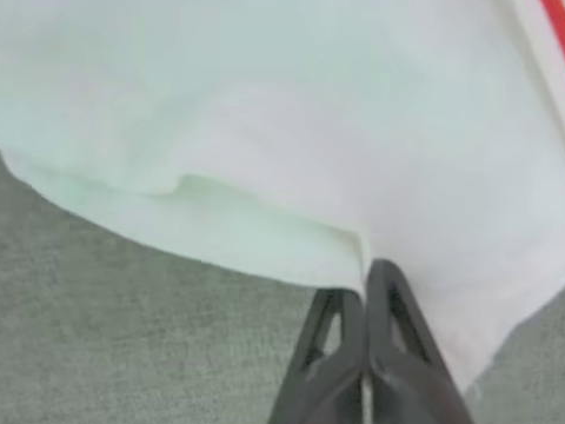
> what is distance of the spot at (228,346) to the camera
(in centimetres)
16.7 centimetres.
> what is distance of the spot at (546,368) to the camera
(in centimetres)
16.8 centimetres.
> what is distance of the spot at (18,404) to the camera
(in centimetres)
18.1 centimetres.
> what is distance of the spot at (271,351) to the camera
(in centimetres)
16.7 centimetres.
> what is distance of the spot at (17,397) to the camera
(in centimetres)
18.0 centimetres.
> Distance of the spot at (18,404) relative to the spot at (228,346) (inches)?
About 2.6 inches.
